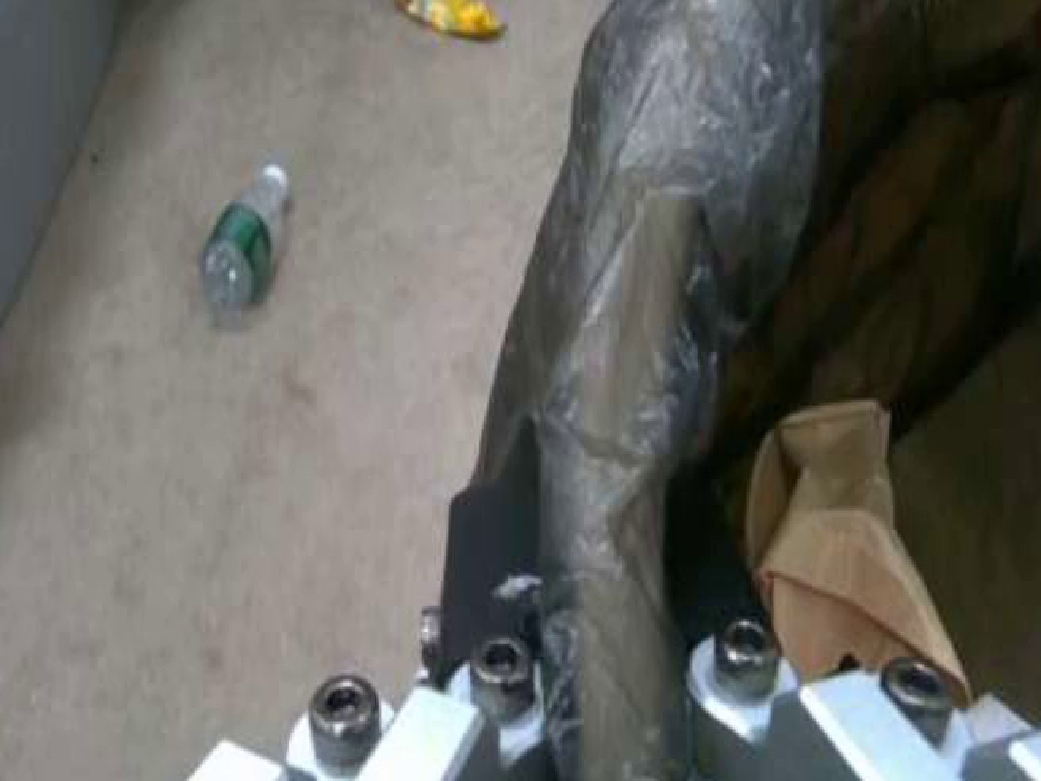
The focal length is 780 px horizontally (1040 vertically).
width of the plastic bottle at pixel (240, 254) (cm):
6
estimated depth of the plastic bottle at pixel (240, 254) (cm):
76
